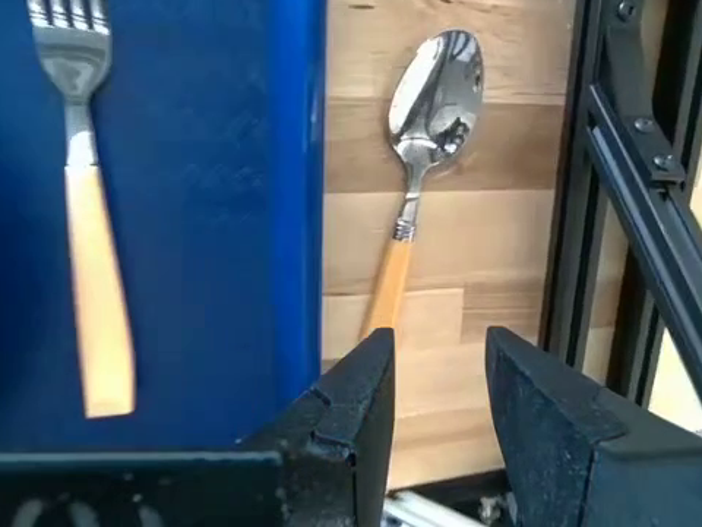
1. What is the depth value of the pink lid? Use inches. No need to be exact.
Not in the image
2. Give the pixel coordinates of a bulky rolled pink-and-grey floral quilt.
No bulky rolled pink-and-grey floral quilt in this image
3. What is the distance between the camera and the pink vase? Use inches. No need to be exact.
Not found
